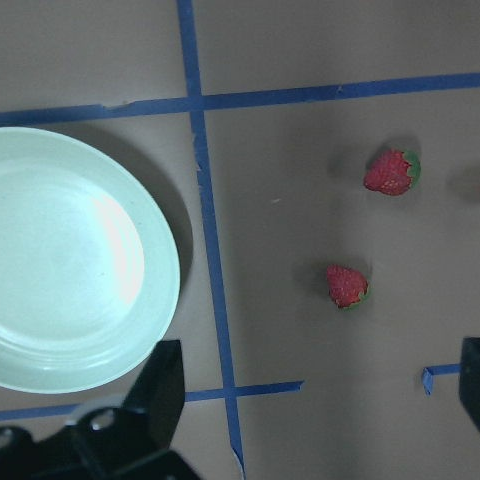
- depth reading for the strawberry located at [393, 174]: 312 millimetres
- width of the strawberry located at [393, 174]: 33 millimetres
